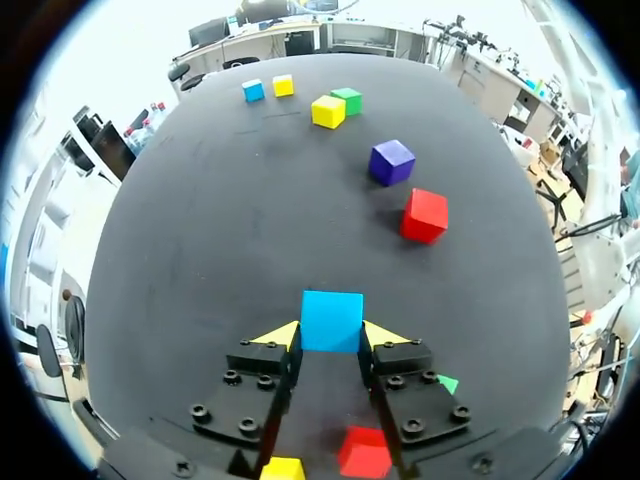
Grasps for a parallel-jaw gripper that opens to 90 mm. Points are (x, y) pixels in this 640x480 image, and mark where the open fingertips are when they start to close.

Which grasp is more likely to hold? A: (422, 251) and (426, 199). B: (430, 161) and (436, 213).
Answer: A

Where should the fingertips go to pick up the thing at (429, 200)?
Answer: [[391, 213], [447, 230]]

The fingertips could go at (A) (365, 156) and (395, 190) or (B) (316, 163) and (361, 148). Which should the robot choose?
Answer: A

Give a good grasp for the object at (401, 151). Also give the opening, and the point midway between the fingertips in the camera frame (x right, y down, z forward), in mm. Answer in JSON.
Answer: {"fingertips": [[347, 157], [430, 184]], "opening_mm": 87, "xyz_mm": [59, -74, 194]}

